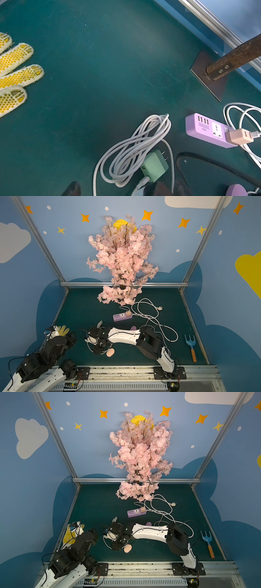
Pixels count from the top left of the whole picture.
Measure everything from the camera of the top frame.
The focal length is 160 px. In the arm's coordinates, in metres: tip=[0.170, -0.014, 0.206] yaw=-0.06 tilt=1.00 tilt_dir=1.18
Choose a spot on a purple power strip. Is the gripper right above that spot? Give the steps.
Purple power strip: pixel (208, 130)
Going straight down, the gripper lands at: (69, 178)
Offset right in the picture ≈ 0.305 m
Offset up in the picture ≈ 0.097 m
Picture right, in the arm's axes = (cos(yaw), sin(yaw)) = (cos(-0.06), sin(-0.06)) = (0.998, -0.060)
Picture up, in the arm's axes = (-sin(yaw), cos(yaw)) = (0.060, 0.998)
Move = offset right × picture right + offset up × picture up = 0.305 × (0.998, -0.060) + 0.097 × (0.060, 0.998) = (0.310, 0.079) m
New position = tip + move = (0.170, -0.014) + (0.310, 0.079) = (0.480, 0.065) m
Length of the move = √(0.310² + 0.079²) = 0.320 m
Lined up (within 0.02 m)? 0.320 ≥ 0.02, so no
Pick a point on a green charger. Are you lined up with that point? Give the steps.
Green charger: pixel (155, 166)
Going straight down, the gripper lands at: (69, 178)
Offset right in the picture ≈ 0.142 m
Offset up in the picture ≈ 0.019 m
Picture right, in the arm's axes = (cos(yaw), sin(yaw)) = (cos(-0.06), sin(-0.06)) = (0.998, -0.060)
Picture up, in the arm's axes = (-sin(yaw), cos(yaw)) = (0.060, 0.998)
Move = offset right × picture right + offset up × picture up = 0.142 × (0.998, -0.060) + 0.019 × (0.060, 0.998) = (0.143, 0.010) m
New position = tip + move = (0.170, -0.014) + (0.143, 0.010) = (0.313, -0.004) m
Length of the move = √(0.143² + 0.010²) = 0.143 m
Lined up (within 0.02 m)? 0.143 ≥ 0.02, so no
